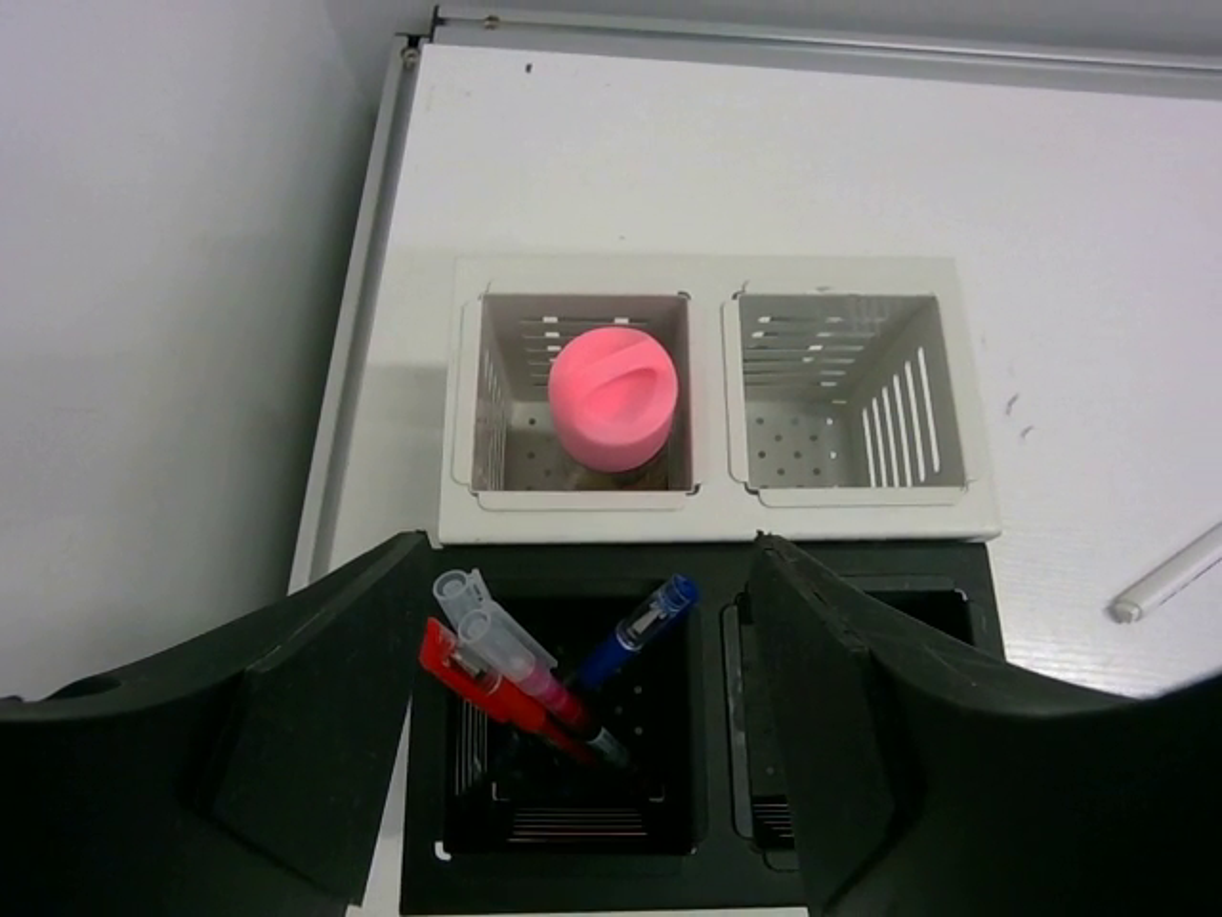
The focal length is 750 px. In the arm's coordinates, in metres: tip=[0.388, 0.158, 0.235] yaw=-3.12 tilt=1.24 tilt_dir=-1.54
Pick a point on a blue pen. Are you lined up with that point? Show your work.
Blue pen: at (676, 593)
Going straight down, the gripper lands at: (600, 631)
Gap right in the image ≈ 0.023 m
Gap up in the image ≈ 0.007 m
Image right, in the arm's axes = (cos(yaw), sin(yaw)) = (cos(-3.12), sin(-3.12)) = (-1.000, -0.022)
Image up, in the arm's axes = (-sin(yaw), cos(yaw)) = (0.022, -1.000)
Move = gap right · image right + gap up · image up = 0.023 · (-1.000, -0.022) + 0.007 · (0.022, -1.000) = (-0.023, -0.008) m
Goal = tip + move = (0.388, 0.158) + (-0.023, -0.008) = (0.365, 0.150) m
Length of the move = √((-0.023)² + (-0.008)²) = 0.024 m
Lined up (within 0.02 m)? 0.024 ≥ 0.02, so no
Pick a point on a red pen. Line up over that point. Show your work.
Red pen: at (464, 673)
Going straight down, the gripper lands at: (600, 631)
Gap right in the image ≈ -0.040 m
Gap up in the image ≈ -0.015 m
Image right, in the arm's axes = (cos(yaw), sin(yaw)) = (cos(-3.12), sin(-3.12)) = (-1.000, -0.022)
Image up, in the arm's axes = (-sin(yaw), cos(yaw)) = (0.022, -1.000)
Move = gap right · image right + gap up · image up = -0.040 · (-1.000, -0.022) + (-0.015) · (0.022, -1.000) = (0.040, 0.016) m
Goal = tip + move = (0.388, 0.158) + (0.040, 0.016) = (0.428, 0.174) m
Length of the move = √(0.040² + 0.016²) = 0.043 m
Lined up before the move (within 0.02 m)? 0.043 ≥ 0.02, so no
